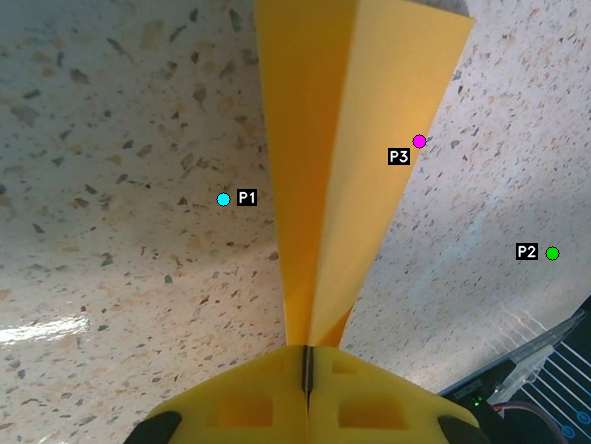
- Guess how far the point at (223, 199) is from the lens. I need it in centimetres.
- The point at (223, 199) lies at roughly 9.6 cm from the camera.
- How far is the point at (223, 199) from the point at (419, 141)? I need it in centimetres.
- The actual distance between the point at (223, 199) and the point at (419, 141) is close to 6.2 cm.
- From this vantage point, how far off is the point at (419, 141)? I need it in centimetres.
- The picture puts the point at (419, 141) at a depth of 12.0 cm.
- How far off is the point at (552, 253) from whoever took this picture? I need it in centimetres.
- The depth of the point at (552, 253) is 29.1 cm.
